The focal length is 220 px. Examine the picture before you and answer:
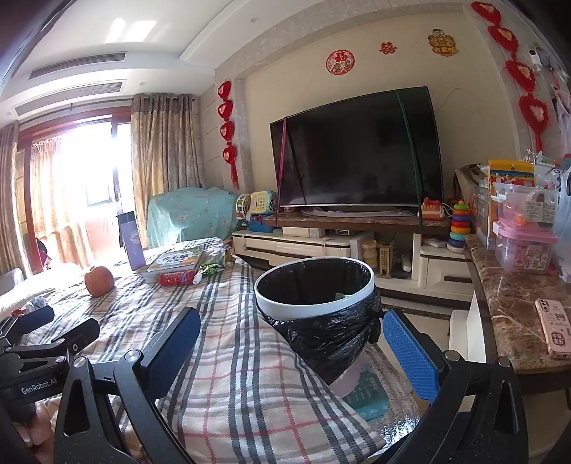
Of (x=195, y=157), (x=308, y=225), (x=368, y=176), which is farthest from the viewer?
(x=195, y=157)

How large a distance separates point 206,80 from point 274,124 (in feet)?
5.300

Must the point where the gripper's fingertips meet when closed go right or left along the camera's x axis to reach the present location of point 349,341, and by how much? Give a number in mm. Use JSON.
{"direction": "right", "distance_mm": 82}

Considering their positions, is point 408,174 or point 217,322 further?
point 408,174

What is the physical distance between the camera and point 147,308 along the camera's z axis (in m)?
0.347

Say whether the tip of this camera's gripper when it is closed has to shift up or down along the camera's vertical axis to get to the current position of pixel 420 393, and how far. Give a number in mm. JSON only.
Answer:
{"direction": "down", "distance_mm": 22}

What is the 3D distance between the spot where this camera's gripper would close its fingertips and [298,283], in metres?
0.332

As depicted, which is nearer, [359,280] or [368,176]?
[359,280]

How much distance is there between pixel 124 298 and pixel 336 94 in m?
1.747

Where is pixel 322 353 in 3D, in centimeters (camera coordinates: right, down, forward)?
(4.4, 14.8, 27.1)

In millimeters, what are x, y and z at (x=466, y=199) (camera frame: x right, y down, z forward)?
(964, -250, 896)

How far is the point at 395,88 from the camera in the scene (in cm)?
107.3

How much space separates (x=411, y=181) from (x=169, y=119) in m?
2.825

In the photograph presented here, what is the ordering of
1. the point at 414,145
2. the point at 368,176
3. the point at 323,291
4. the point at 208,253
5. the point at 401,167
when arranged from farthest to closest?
the point at 368,176, the point at 401,167, the point at 414,145, the point at 208,253, the point at 323,291

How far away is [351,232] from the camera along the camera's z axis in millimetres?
1378

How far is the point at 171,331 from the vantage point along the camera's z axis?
8.2cm

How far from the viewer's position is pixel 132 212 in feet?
1.939

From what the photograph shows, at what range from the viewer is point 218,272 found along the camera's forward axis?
50.7 cm

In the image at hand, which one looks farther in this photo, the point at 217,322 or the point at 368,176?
the point at 368,176

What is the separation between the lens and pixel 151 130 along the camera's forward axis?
2031 mm

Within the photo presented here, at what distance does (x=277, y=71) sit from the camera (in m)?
1.584

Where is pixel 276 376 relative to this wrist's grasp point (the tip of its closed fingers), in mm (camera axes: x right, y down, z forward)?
(-16, 98, 67)

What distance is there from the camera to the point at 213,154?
254.7 centimetres

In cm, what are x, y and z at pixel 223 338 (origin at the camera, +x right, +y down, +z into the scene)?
(-8.9, 12.5, 26.4)

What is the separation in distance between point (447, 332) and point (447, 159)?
0.994 meters

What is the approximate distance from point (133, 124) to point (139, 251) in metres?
2.369

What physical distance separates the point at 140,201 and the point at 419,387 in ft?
9.196
